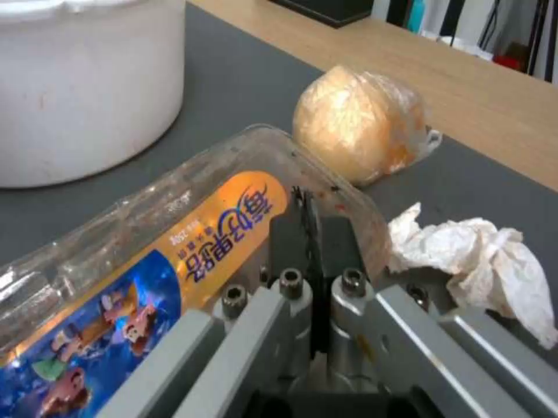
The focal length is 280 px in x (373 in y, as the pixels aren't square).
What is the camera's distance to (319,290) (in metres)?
0.099

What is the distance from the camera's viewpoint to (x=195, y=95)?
30.1 cm

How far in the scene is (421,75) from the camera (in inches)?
15.52

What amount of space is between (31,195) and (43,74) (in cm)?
7.5

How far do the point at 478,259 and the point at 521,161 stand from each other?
191 mm

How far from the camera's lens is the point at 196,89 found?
1.016ft

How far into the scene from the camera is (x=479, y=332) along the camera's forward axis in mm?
70

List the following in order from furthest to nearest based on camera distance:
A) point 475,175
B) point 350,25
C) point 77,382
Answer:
1. point 350,25
2. point 475,175
3. point 77,382

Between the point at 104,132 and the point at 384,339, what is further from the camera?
the point at 104,132

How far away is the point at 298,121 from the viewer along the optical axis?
8.50 inches

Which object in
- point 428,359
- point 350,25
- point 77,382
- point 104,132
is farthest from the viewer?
point 350,25

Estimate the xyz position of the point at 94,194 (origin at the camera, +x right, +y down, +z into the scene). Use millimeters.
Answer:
(-134, -7, 205)

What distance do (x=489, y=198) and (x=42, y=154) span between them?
13.21 inches

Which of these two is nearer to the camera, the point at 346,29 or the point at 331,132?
the point at 331,132

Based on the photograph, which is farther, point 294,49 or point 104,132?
point 294,49

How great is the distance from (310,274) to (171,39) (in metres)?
0.189

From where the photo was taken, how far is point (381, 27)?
0.511 m

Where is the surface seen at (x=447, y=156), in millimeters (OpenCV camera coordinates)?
(158, -35, 263)

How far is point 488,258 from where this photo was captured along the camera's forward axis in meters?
0.149

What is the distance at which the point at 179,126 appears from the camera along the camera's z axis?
0.867 feet

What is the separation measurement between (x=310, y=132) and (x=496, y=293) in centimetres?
13.5

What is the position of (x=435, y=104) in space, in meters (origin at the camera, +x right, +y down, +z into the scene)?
(0.190, -0.093, 0.341)

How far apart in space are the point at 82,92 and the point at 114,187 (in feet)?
0.176
